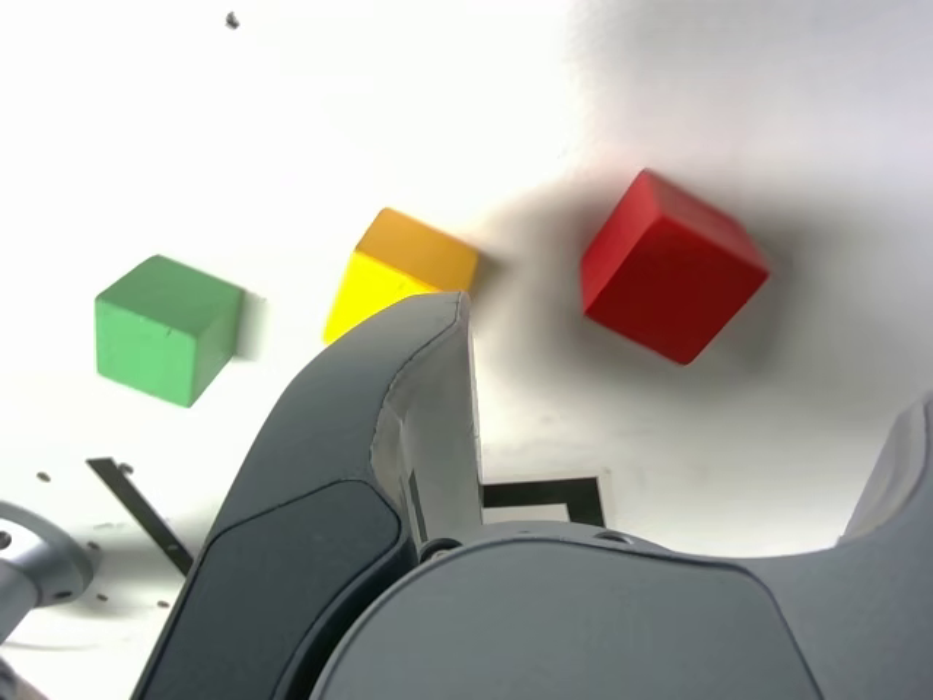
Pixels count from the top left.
Prompt: If the picture were rotated 90 degrees to the left, would the red cube near (671,264) sit below or above the yellow cube near (401,270)? Return JSON.
Response: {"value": "above"}

Prompt: If paper is unrolled rightward across the image from beyond both, which of the green cube near (165,325) or the yellow cube near (401,270) vanishes under it first? Return JSON.
Response: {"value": "the green cube"}

Prompt: Reading the image from its left edge, does the green cube near (165,325) come later than the red cube near (671,264)? Return JSON.
Response: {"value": "no"}

